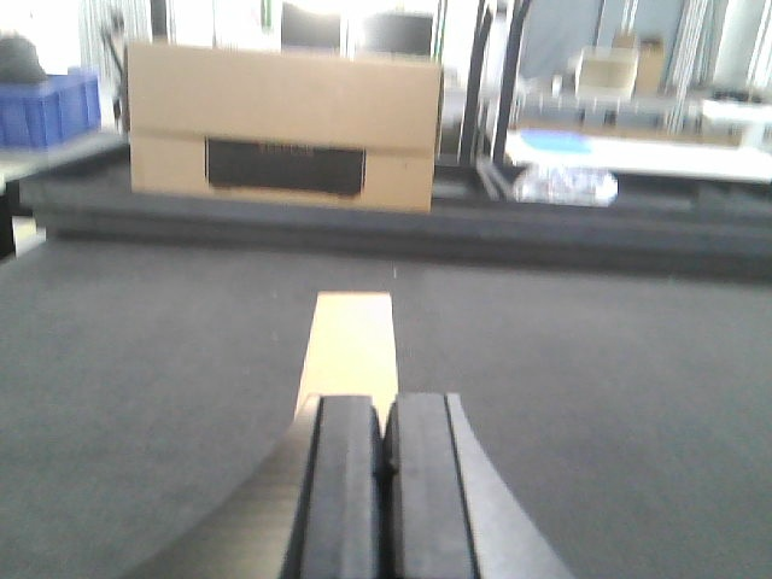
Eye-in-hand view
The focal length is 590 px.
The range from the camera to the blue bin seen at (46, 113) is five feet.
